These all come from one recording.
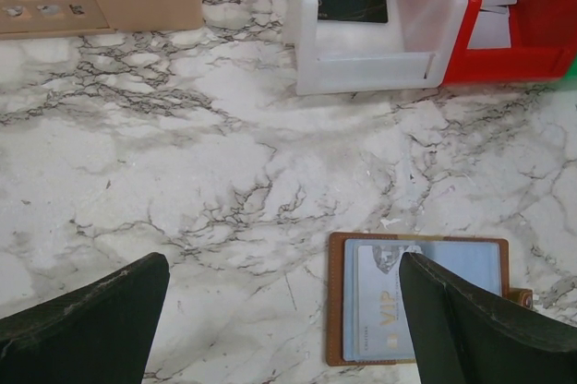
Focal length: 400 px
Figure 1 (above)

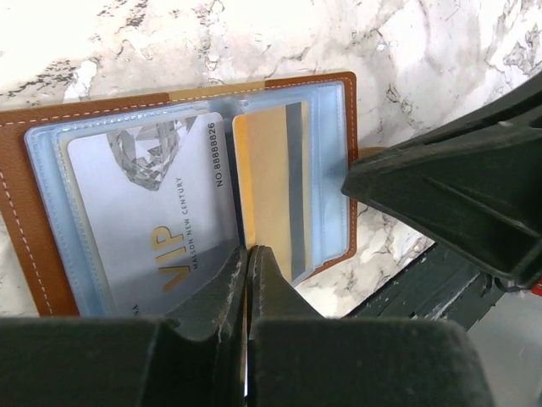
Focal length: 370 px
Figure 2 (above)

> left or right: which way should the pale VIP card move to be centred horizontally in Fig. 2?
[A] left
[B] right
B
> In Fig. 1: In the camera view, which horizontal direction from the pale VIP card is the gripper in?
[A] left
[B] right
A
